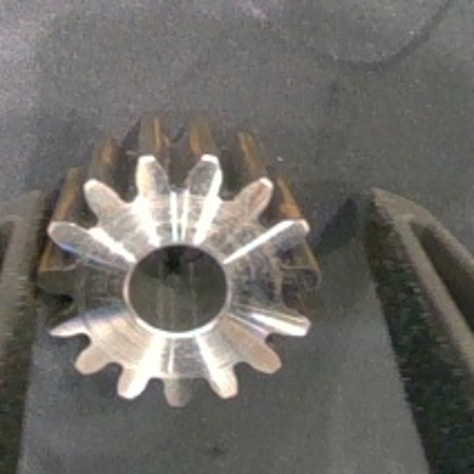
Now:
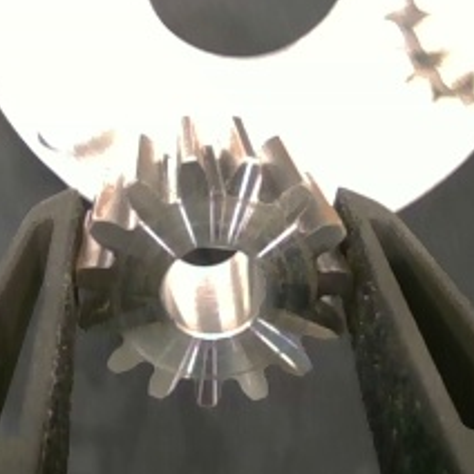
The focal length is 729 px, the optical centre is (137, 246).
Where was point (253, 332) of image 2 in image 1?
moved
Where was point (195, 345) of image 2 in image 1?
moved
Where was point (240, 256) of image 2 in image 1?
moved
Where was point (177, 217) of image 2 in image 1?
moved
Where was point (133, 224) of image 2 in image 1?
moved
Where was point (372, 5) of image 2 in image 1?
out of view
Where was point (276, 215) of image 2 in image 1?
moved
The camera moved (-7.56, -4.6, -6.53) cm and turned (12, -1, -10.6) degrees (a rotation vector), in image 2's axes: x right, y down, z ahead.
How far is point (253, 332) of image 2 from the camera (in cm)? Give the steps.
In image 1: it moved, so can't triangulate
Depth by eye ≈ 11.0 cm
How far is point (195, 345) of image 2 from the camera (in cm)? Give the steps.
In image 1: it moved, so can't triangulate
Depth by eye ≈ 11.1 cm
